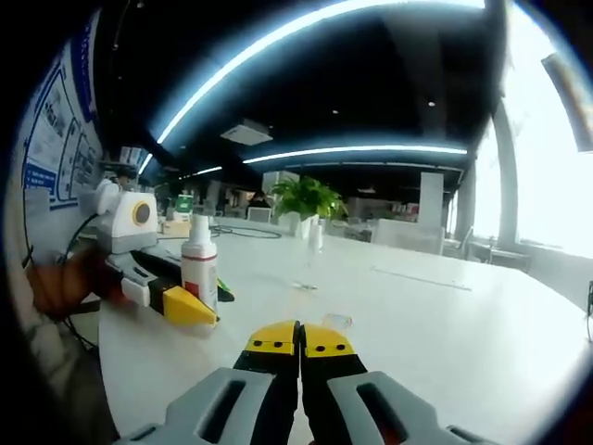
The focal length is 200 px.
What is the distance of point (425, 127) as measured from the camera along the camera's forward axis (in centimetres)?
260.9

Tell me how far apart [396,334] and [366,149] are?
4.194 metres

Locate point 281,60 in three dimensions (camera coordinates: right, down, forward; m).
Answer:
(-0.295, -2.128, 1.800)

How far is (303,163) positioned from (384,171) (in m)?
2.154

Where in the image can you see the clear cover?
(337, 322)

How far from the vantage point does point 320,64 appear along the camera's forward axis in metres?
1.821

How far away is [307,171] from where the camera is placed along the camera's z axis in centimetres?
519.5

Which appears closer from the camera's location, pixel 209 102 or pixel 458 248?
pixel 458 248

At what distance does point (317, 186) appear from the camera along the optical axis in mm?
931

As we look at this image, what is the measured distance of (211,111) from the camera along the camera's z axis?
2.954m

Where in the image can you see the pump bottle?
(199, 270)

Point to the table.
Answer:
(445, 324)

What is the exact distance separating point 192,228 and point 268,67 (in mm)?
2812

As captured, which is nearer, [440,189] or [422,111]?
[422,111]

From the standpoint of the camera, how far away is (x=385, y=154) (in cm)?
398.8

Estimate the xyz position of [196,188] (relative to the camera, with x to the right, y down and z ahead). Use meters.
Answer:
(-3.038, -1.144, 4.896)

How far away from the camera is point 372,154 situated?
4111 millimetres

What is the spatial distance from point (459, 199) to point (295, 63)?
15.088ft

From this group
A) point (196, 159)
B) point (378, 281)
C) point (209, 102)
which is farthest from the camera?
point (196, 159)

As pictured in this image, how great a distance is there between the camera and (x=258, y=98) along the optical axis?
2.649 metres
